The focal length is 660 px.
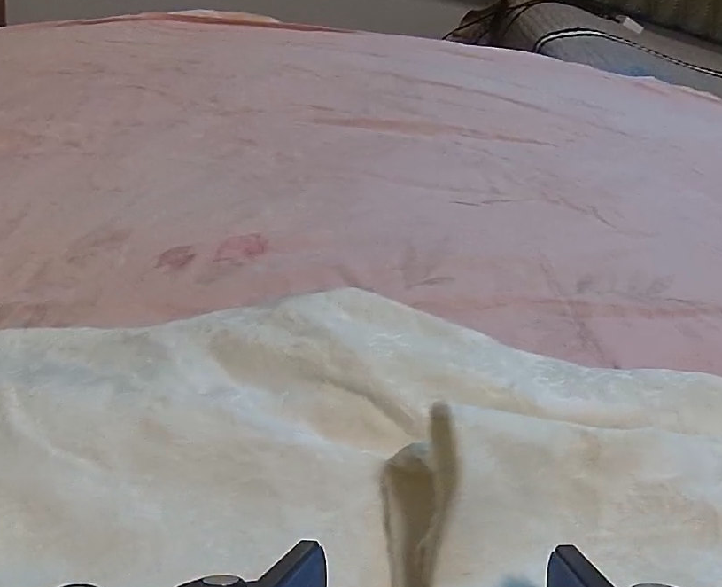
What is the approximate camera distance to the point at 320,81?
1.573 ft

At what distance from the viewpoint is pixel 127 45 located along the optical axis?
1.673 ft

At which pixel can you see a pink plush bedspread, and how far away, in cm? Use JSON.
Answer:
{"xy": [368, 160], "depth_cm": 38.4}

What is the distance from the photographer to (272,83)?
46.2 centimetres

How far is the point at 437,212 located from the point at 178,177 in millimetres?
138

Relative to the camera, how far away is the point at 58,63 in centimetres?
46.6

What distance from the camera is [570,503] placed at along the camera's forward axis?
159 mm

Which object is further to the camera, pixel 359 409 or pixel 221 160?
pixel 221 160

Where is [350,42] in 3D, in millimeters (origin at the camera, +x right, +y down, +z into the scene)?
(-15, -230, 573)

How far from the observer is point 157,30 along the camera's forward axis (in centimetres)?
54.9

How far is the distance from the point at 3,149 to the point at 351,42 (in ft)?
1.09

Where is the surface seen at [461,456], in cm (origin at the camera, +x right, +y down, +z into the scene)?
(2.5, 4.1, 16.1)

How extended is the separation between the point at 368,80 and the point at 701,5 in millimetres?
1163

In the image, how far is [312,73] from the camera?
1.616 feet

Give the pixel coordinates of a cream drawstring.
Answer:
(426, 551)

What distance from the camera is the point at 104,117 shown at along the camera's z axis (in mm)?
392

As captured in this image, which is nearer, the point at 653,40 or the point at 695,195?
the point at 695,195

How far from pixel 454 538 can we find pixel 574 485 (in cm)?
3.8

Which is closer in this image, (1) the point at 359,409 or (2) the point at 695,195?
(1) the point at 359,409
